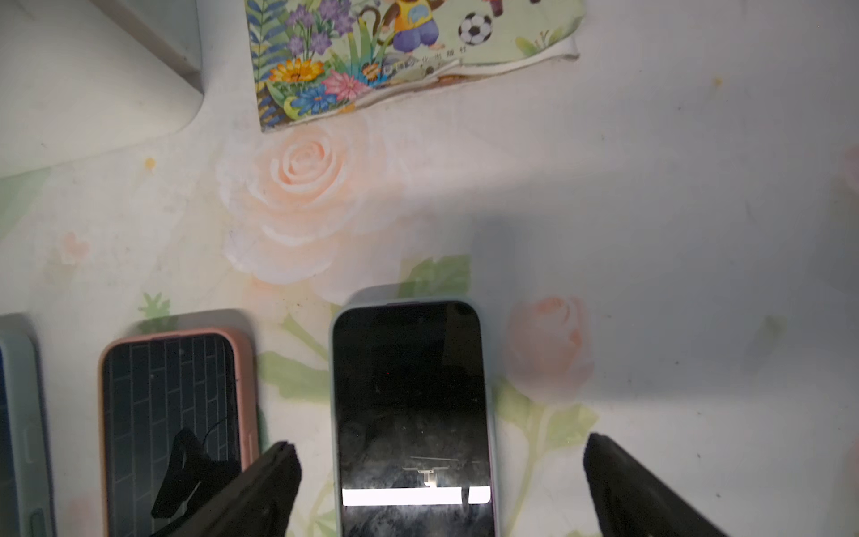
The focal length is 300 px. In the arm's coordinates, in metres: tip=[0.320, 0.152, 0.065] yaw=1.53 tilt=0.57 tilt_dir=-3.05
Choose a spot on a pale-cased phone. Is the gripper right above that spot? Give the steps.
Pale-cased phone: at (411, 409)
Where the gripper would land: (443, 405)
Offset right in the picture ≈ -0.015 m
Offset up in the picture ≈ -0.002 m
Picture right, in the arm's axes = (cos(yaw), sin(yaw)) = (cos(1.53), sin(1.53)) = (0.041, 0.999)
Picture up, in the arm's axes = (-sin(yaw), cos(yaw)) = (-0.999, 0.041)
Move = offset right · picture right + offset up · picture up = -0.015 · (0.041, 0.999) + (-0.002) · (-0.999, 0.041) = (0.001, -0.015) m
Target = tip + move = (0.320, 0.152) + (0.001, -0.015) = (0.321, 0.137) m
Distance to move = √(0.001² + (-0.015)²) = 0.015 m
Lined up (within 0.02 m)? 0.015 < 0.02, so yes
